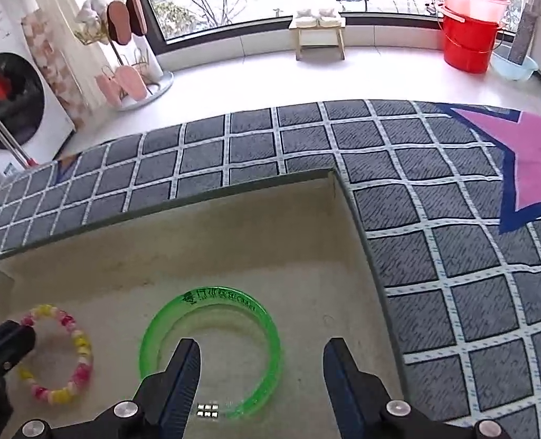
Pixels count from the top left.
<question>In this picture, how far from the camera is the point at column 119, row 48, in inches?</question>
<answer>It's about 56.4 in away.</answer>
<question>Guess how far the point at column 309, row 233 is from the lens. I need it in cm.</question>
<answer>Roughly 19.7 cm from the viewpoint.</answer>
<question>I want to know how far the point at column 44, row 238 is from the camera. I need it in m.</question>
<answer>The depth is 0.202 m.</answer>
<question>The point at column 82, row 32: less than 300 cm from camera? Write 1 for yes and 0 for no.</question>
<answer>1</answer>
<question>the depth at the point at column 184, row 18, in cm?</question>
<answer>About 159.7 cm from the camera.</answer>
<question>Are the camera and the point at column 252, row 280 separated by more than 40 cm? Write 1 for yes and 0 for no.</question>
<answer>0</answer>
